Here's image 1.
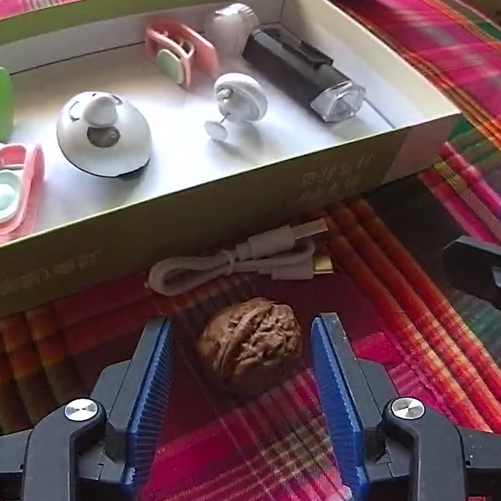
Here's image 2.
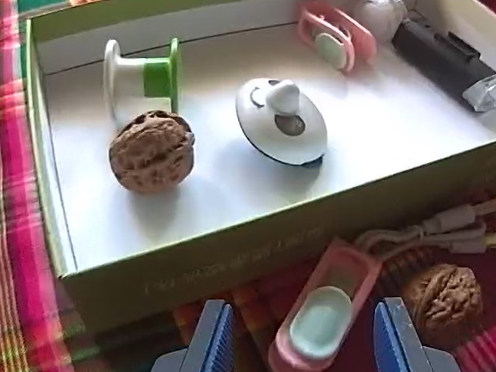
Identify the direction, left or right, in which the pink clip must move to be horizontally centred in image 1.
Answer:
Right
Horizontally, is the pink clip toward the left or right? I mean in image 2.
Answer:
Right
